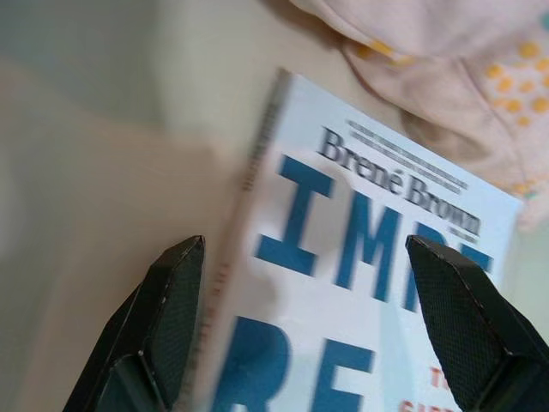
1. Which is farther away in this picture, the surface at (241, 387) or the book seen at (369, 283)? Tell me briefly.
That would be the book seen at (369, 283).
2. Where along the depth axis is the surface at (471, 240), counting from the camera in inches? Tell me briefly.
Its depth is about 7.0 in.
3. camera distance: the surface at (332, 72) less than the surface at (503, 132)?
Yes.
4. What distance separates the surface at (327, 212) from the camera in inches? Tell me briefly.
Close to 5.5 in.
5. What's the camera's distance to the surface at (367, 268) in inches? Tell me briefly.
It's roughly 5.7 in from the lens.
6. Please estimate how far the book seen at (369, 283) lies from the surface at (471, 240). Answer in inches. Tell me briefly.
They're about 2.8 in apart.
